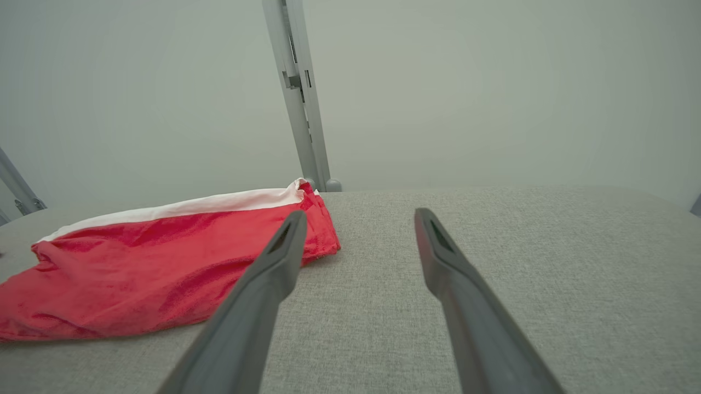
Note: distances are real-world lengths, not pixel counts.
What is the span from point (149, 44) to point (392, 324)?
76.8 centimetres

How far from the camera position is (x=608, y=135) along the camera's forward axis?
0.551 metres

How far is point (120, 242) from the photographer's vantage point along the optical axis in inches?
10.72

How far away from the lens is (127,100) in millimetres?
670

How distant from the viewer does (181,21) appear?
0.560 m

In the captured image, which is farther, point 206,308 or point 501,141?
point 501,141

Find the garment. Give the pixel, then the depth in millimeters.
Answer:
[153,262], 252 millimeters

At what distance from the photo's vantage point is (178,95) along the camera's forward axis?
0.646 metres

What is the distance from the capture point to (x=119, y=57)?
0.615 meters

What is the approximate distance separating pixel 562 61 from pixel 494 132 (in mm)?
170

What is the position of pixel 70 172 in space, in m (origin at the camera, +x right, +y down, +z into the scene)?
(-0.890, -0.078, 0.817)

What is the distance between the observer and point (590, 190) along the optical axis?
0.335 m

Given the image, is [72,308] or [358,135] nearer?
[72,308]

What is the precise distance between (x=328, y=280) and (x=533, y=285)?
0.164 meters

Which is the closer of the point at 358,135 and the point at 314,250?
the point at 314,250

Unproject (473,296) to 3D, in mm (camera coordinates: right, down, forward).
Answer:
(32, 26, 70)

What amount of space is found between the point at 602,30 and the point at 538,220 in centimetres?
45.0

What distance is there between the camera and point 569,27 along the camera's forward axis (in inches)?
18.41
